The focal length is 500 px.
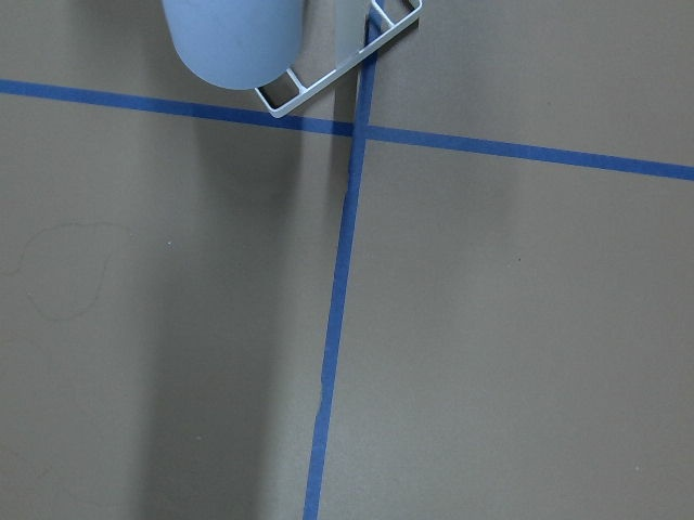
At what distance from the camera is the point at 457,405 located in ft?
1.177

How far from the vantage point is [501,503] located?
0.357 meters

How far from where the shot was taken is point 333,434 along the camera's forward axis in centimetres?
35.8

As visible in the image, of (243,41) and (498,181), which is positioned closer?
(243,41)

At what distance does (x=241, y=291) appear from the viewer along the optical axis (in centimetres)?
36.0

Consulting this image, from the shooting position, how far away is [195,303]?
359 millimetres

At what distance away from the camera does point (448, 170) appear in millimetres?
363

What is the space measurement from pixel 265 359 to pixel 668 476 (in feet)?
0.994

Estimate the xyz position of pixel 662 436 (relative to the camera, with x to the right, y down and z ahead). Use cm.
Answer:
(22.7, 12.9, 36.0)

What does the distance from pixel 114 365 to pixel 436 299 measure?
0.236 metres

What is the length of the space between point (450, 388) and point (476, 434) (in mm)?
38

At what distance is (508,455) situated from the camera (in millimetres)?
358

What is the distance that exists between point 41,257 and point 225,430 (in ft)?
0.595

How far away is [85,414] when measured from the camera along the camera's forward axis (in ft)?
1.169

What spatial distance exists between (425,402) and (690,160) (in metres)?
0.262

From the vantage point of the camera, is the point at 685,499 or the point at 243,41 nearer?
the point at 243,41

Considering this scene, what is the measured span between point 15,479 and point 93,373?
9.4 cm

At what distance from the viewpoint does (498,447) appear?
358mm

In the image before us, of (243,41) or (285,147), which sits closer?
(243,41)

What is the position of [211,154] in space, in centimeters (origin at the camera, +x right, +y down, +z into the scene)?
(-9.8, -7.5, 36.2)

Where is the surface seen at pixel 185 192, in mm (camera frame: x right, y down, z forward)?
(-116, -48, 361)
